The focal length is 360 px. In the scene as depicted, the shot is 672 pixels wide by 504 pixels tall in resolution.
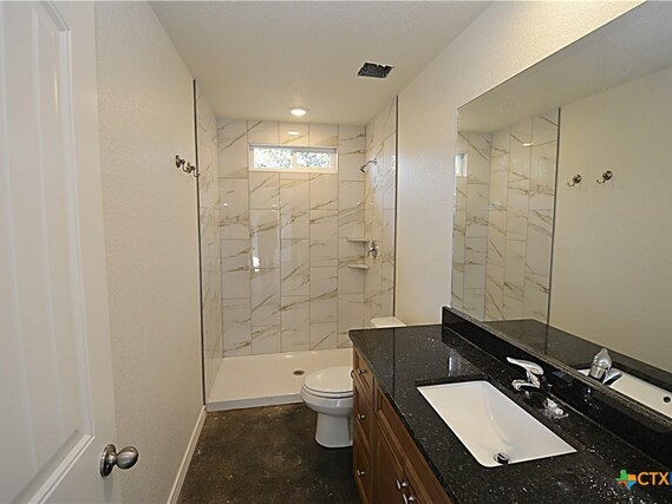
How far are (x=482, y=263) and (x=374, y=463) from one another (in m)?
1.04

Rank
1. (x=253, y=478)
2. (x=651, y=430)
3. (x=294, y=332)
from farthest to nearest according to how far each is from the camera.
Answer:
(x=294, y=332)
(x=253, y=478)
(x=651, y=430)

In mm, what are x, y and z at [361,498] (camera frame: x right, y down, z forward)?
(133, 1255, 1850)

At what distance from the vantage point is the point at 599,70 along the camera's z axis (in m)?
1.14

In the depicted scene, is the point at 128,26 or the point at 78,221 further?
the point at 128,26

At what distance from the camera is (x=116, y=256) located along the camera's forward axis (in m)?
1.25

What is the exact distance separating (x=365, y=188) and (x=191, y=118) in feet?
6.14

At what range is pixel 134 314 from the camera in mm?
1401

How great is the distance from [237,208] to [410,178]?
1867 millimetres

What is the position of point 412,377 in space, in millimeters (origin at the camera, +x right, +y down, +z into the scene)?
(294, 478, 1388)

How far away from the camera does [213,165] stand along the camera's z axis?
3.32 meters

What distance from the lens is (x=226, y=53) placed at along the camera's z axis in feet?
6.88

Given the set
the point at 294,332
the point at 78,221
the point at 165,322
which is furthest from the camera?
the point at 294,332

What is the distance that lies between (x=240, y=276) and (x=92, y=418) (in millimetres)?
3015

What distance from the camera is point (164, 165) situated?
72.4 inches

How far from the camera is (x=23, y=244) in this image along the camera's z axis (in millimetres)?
566

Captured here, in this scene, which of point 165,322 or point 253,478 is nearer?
point 165,322

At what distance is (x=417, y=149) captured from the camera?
2448 millimetres

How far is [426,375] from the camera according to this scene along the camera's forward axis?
1398 millimetres

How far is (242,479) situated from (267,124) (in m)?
3.01

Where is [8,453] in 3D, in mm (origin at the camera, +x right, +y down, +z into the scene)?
(-471, 291, 528)

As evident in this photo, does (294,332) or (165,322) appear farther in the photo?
(294,332)

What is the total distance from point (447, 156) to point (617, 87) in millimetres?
985
